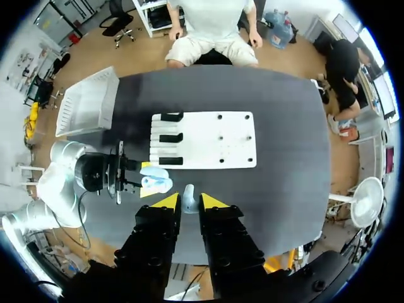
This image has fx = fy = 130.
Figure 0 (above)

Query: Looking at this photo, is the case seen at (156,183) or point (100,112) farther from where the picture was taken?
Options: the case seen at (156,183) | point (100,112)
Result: point (100,112)
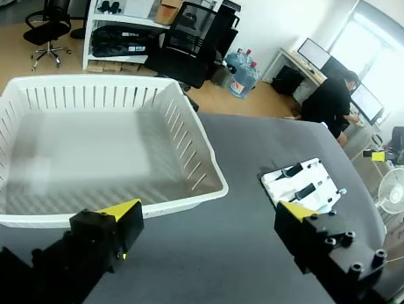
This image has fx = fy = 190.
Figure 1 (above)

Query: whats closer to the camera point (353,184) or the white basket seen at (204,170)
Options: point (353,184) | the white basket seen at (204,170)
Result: the white basket seen at (204,170)
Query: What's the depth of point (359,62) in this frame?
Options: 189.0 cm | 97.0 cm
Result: 189.0 cm
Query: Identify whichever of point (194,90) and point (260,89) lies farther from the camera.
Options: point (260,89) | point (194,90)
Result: point (260,89)
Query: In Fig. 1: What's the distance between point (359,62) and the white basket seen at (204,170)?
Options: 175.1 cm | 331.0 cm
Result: 331.0 cm
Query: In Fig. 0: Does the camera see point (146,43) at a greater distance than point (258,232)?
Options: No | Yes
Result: Yes
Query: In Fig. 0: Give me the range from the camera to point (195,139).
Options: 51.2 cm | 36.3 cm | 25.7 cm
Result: 36.3 cm
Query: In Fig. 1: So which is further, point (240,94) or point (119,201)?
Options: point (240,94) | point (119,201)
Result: point (240,94)
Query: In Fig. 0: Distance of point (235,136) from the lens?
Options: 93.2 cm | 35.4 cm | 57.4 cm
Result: 35.4 cm
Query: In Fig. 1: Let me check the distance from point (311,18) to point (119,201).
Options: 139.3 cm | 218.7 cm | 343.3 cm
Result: 343.3 cm
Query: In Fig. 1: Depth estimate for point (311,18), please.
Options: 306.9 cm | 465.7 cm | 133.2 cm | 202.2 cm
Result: 202.2 cm
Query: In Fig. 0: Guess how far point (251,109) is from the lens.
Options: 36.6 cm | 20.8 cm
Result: 36.6 cm
